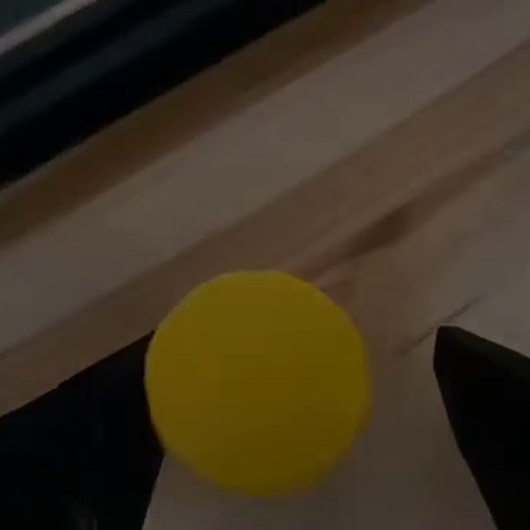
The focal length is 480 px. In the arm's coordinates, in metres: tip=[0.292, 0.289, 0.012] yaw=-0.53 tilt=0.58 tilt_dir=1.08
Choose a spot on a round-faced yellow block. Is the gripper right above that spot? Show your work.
Round-faced yellow block: pixel (256, 377)
Going straight down, the gripper lands at: (315, 352)
Error right in the picture ~ -0.010 m
Error up in the picture ~ -0.006 m
Picture right, in the arm's axes = (cos(yaw), sin(yaw)) = (cos(-0.53), sin(-0.53)) = (0.863, -0.506)
Picture up, in the arm's axes = (-sin(yaw), cos(yaw)) = (0.506, 0.863)
Move = error right * picture right + error up * picture up = -0.010 * (0.863, -0.506) + (-0.006) * (0.506, 0.863) = (-0.012, 0.000) m
New position = tip + move = (0.292, 0.289) + (-0.012, 0.000) = (0.280, 0.289) m
Distance to move = sqrt((-0.012)**2 + 0.000**2) = 0.012 m
Lined up (within 0.02 m)? 0.012 < 0.02, so yes
